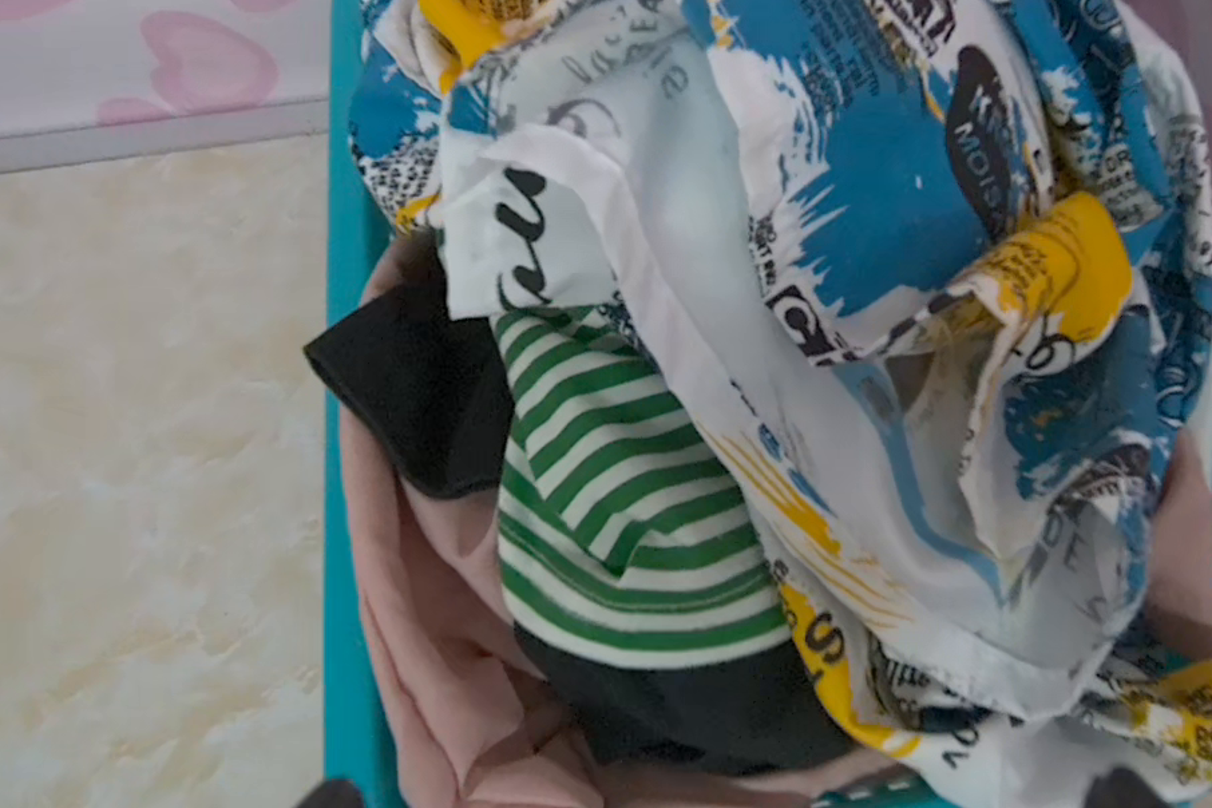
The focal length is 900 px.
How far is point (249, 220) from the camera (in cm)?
39.8
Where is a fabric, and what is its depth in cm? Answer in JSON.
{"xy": [625, 530], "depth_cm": 20.5}
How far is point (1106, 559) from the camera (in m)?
0.193
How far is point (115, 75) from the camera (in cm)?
42.0
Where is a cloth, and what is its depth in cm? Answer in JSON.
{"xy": [411, 368], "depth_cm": 23.8}
